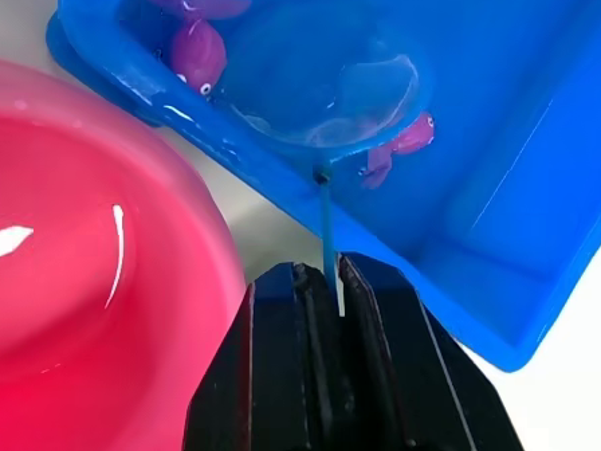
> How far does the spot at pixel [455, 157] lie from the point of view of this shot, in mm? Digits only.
223
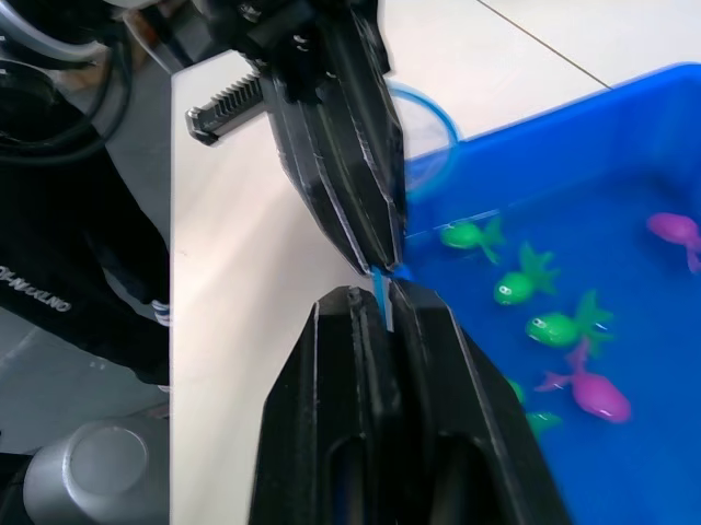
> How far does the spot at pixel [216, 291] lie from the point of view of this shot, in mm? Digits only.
325
